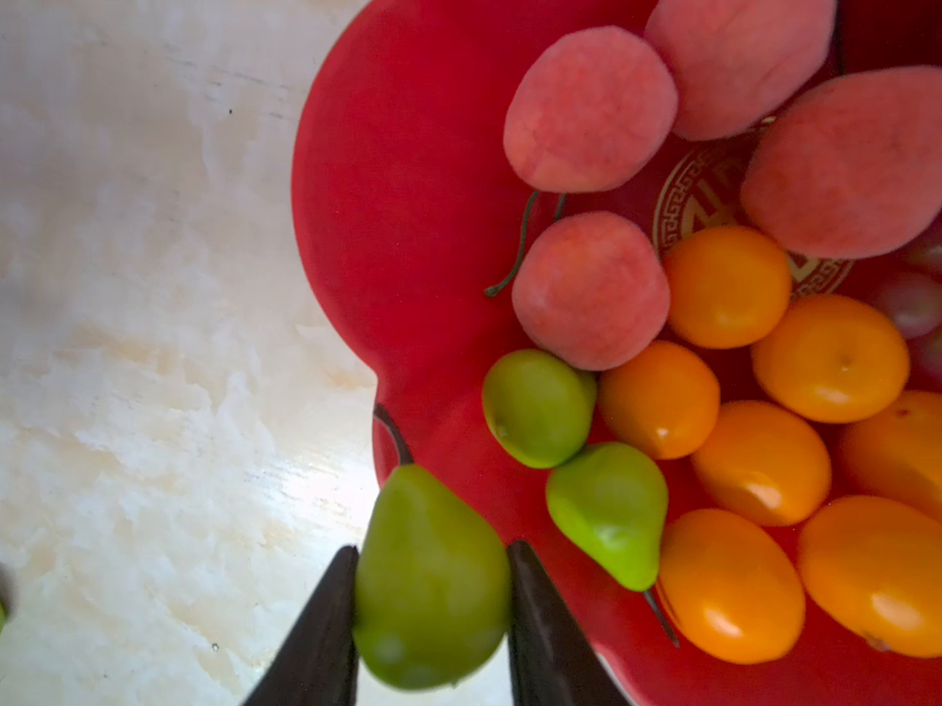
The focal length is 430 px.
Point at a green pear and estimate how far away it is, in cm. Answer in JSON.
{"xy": [428, 619], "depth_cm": 7.5}
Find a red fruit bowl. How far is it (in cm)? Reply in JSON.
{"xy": [355, 155], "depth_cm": 11.2}
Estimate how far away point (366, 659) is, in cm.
7.8
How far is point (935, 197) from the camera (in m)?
0.10
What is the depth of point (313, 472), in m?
0.17
